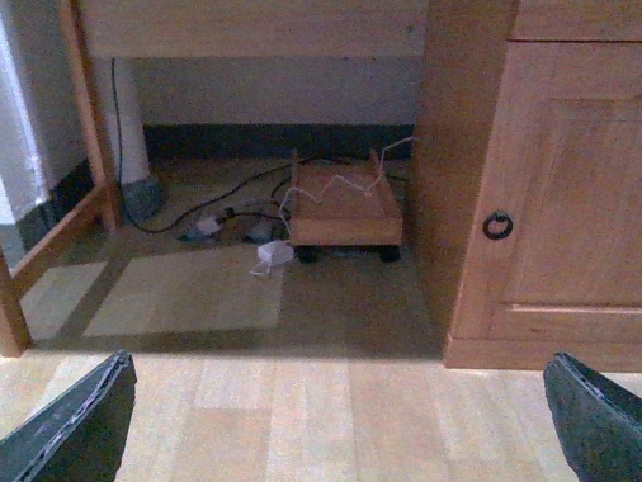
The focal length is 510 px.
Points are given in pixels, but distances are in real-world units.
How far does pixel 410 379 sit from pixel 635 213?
417 mm

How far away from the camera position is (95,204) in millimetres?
1209

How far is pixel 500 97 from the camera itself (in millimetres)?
666

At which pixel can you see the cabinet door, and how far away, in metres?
[574,189], 0.723 metres

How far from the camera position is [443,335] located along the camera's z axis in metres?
0.886

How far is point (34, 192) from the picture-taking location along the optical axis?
1.147 meters

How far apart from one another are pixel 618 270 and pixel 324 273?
1.830 ft

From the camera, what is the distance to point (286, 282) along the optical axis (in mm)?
1089

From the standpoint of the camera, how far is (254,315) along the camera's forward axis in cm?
99.4

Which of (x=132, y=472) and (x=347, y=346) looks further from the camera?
(x=347, y=346)

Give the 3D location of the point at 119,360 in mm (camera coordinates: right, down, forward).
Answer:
(-37, 22, 91)

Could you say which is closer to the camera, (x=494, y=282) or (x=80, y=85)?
(x=494, y=282)

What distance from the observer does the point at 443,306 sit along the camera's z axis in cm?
89.2

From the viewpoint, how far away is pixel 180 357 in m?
0.888

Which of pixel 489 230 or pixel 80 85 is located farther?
pixel 80 85

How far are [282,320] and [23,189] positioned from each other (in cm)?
67.6

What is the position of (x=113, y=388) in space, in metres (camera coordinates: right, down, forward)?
(-0.036, 0.026, 0.085)

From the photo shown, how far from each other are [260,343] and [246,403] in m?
0.147
